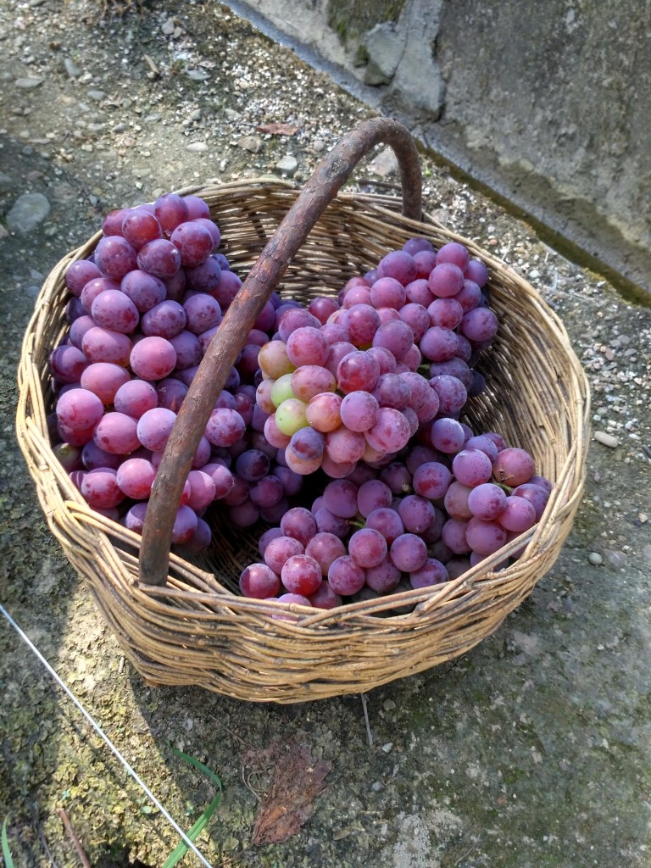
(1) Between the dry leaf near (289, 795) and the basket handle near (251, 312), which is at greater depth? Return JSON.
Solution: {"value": "dry leaf"}
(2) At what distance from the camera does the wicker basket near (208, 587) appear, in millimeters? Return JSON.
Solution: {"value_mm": 509}
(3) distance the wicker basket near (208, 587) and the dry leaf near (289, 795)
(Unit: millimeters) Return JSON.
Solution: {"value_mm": 179}
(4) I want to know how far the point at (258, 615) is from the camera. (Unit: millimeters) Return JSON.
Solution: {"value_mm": 497}
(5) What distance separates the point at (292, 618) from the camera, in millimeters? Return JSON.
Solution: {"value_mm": 506}
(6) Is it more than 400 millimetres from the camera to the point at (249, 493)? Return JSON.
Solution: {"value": true}
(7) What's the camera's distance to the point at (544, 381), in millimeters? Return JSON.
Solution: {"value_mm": 654}
